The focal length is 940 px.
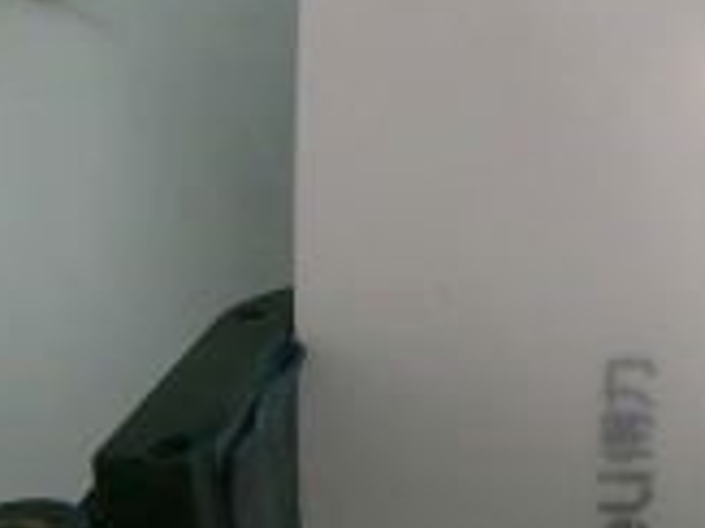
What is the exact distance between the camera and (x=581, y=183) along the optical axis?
0.08 m

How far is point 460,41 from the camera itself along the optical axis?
0.278 ft

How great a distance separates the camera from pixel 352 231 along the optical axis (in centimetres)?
8.7

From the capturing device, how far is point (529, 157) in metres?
0.08

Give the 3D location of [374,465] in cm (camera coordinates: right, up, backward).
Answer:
(0.2, -1.9, -8.7)

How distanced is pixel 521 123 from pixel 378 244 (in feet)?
0.06

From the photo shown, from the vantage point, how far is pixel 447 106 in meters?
0.09

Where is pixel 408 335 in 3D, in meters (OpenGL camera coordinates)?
(0.005, -0.007, -0.086)

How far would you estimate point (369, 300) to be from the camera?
0.286 ft

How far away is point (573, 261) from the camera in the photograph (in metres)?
0.08

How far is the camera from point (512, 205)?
0.08 metres

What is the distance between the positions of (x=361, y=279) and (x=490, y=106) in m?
0.02

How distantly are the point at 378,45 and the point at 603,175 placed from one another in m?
0.02

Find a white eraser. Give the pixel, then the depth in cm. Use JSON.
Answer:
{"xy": [646, 279], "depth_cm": 8.1}
